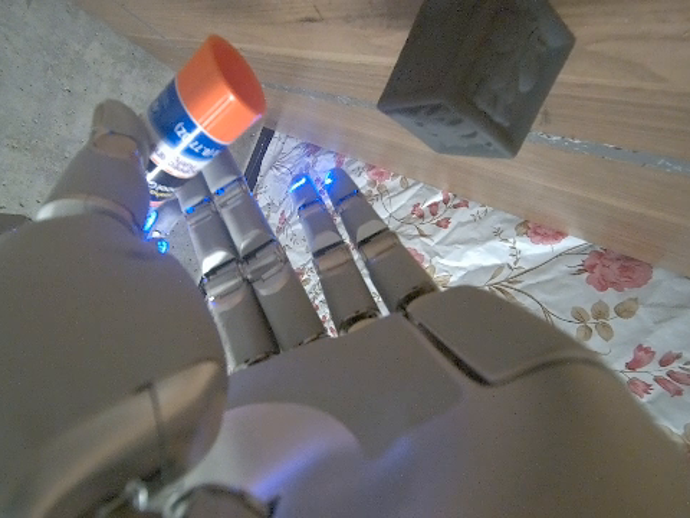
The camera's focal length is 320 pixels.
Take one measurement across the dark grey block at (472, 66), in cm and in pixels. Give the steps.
Actual size ≈ 7.1 cm
Edges: (410, 35), (543, 102)
Size in the image = √((543 − 410)² + (102 − 35)²) = 149 px
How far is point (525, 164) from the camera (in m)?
0.292
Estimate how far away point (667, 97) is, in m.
0.151
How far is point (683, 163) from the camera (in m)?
0.188
